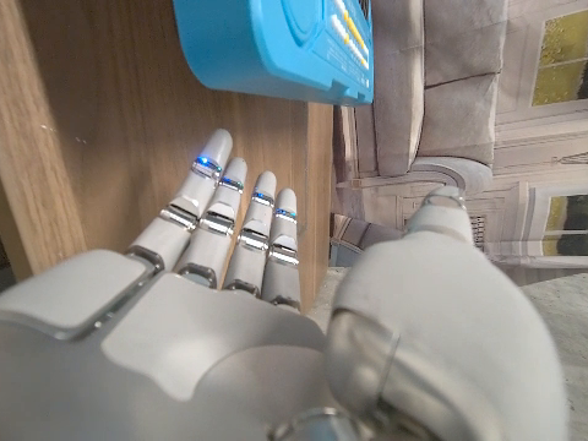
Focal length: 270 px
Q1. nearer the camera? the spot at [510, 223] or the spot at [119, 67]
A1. The spot at [119, 67].

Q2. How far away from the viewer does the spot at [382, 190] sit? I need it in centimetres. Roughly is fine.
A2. Around 79 cm.

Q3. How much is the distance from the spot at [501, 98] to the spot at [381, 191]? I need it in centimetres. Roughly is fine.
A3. Around 33 cm.

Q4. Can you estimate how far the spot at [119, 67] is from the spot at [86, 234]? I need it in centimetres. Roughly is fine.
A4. Around 11 cm.

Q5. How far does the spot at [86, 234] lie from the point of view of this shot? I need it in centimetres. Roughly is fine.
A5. Around 18 cm.

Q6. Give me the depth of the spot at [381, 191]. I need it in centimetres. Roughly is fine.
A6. Around 79 cm.

